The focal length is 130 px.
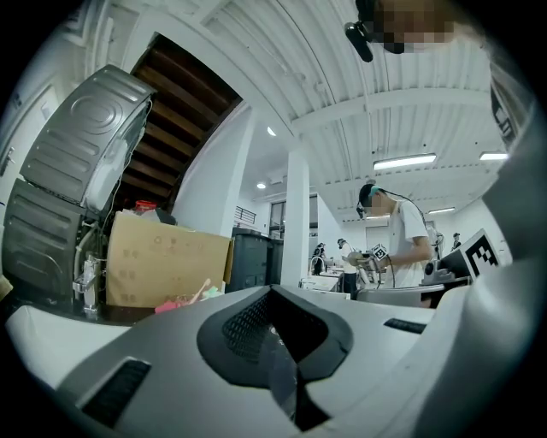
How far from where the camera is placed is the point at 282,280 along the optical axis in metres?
1.354

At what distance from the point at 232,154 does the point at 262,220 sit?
17.507 ft

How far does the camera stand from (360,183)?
261.6 centimetres

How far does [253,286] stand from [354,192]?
11.362 feet

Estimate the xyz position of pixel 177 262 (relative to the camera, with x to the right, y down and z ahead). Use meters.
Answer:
(-0.378, 0.170, 0.427)

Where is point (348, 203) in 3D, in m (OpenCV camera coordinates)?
(2.407, -0.518, 3.787)

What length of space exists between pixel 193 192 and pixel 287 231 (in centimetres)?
122.3

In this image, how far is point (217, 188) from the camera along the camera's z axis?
1.015 meters

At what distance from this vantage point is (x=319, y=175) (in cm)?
257.4

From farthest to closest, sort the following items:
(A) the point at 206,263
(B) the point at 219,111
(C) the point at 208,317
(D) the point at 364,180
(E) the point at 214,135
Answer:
(D) the point at 364,180, (E) the point at 214,135, (B) the point at 219,111, (A) the point at 206,263, (C) the point at 208,317

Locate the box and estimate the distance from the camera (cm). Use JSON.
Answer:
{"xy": [167, 269], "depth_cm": 39.1}

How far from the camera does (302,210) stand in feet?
4.769

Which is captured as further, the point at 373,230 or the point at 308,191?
the point at 373,230

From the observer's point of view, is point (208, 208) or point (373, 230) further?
point (373, 230)

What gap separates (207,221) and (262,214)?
5461 millimetres

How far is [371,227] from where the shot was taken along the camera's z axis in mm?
4055

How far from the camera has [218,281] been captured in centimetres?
58.9

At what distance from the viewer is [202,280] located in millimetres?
513
